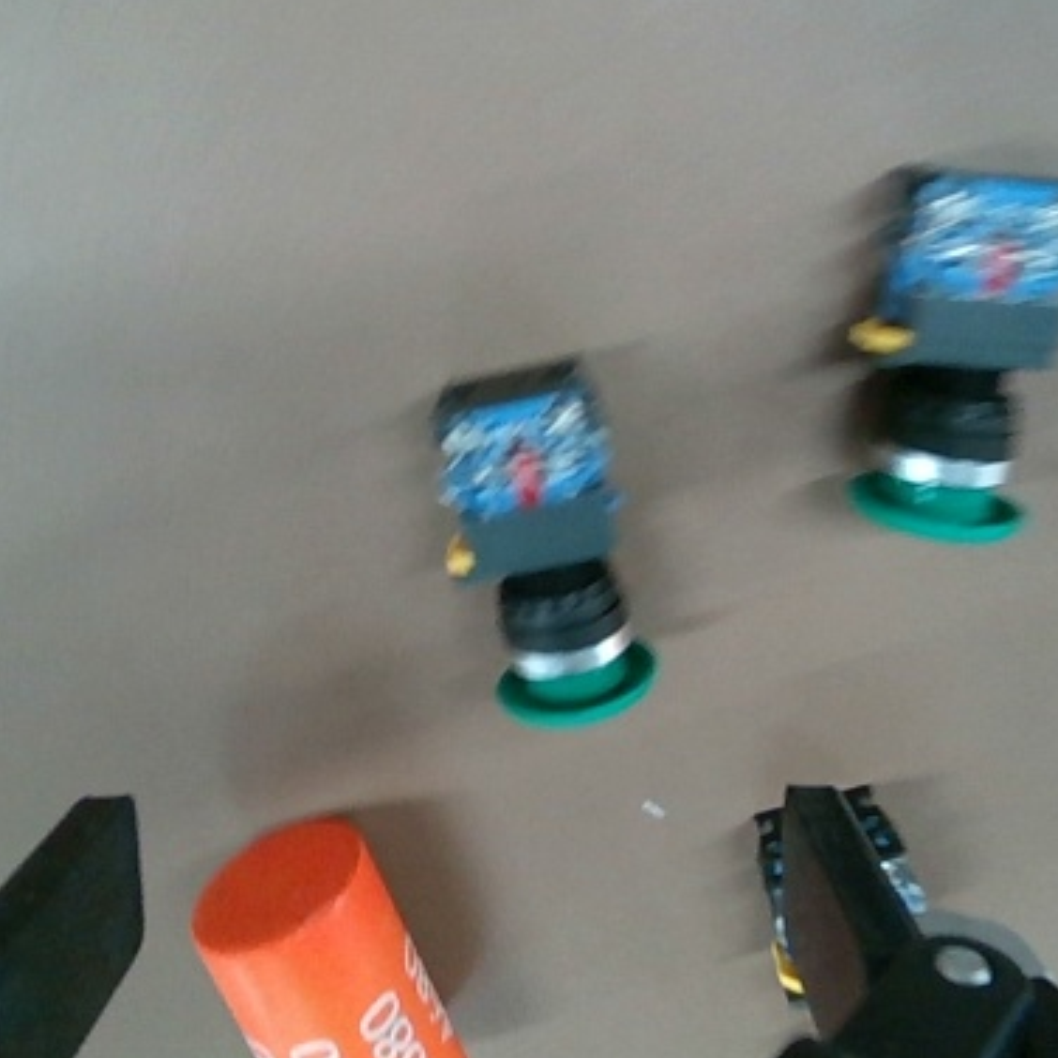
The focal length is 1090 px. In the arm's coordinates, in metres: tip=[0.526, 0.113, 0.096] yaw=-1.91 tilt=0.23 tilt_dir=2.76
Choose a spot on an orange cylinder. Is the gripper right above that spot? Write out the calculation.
Orange cylinder: at (299, 938)
Spot straight below the gripper: (492, 577)
Gap right in the image ~ -0.047 m
Gap up in the image ~ -0.088 m
Image right, in the arm's axes = (cos(yaw), sin(yaw)) = (cos(-1.91), sin(-1.91)) = (-0.333, -0.943)
Image up, in the arm's axes = (-sin(yaw), cos(yaw)) = (0.943, -0.333)
Move = gap right * image right + gap up * image up = -0.047 * (-0.333, -0.943) + (-0.088) * (0.943, -0.333) = (-0.067, 0.074) m
Goal = tip + move = (0.526, 0.113) + (-0.067, 0.074) = (0.459, 0.187) m
Distance to move = sqrt((-0.067)**2 + 0.074**2) = 0.100 m
Lined up (within 0.02 m)? 0.100 >= 0.02, so no
